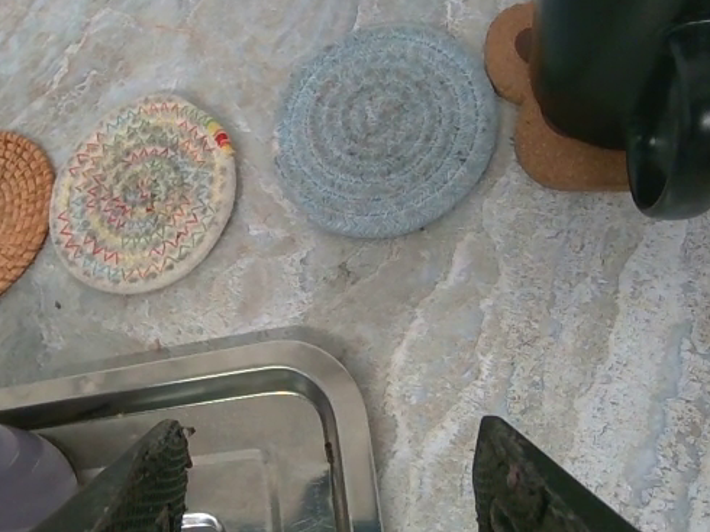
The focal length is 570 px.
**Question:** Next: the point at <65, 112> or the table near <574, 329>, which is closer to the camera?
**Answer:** table near <574, 329>

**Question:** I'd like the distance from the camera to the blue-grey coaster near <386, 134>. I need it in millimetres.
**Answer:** 256

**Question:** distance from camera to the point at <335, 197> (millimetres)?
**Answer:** 251

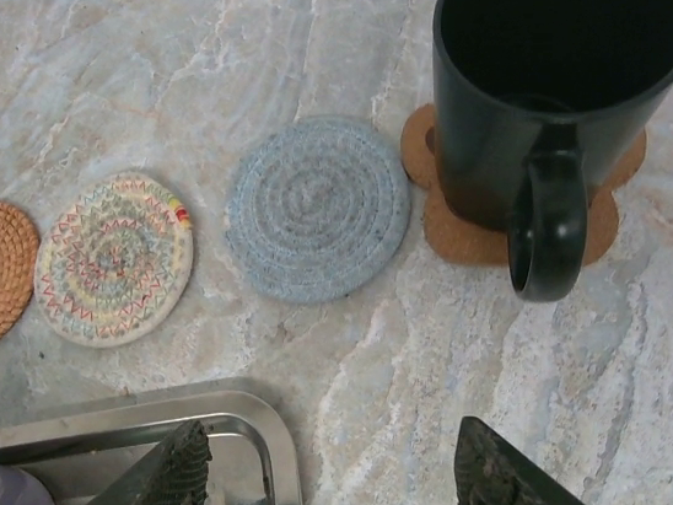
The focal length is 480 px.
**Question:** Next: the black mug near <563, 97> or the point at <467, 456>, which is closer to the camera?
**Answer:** point at <467, 456>

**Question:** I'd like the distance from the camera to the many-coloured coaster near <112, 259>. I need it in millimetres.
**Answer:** 276

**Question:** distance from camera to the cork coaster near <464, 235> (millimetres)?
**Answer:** 240

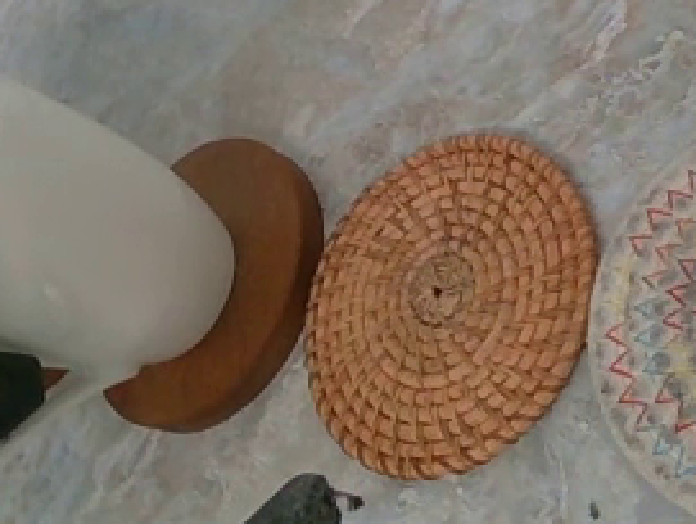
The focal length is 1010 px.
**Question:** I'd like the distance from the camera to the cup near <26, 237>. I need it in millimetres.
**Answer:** 297

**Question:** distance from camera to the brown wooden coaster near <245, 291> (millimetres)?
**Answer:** 361

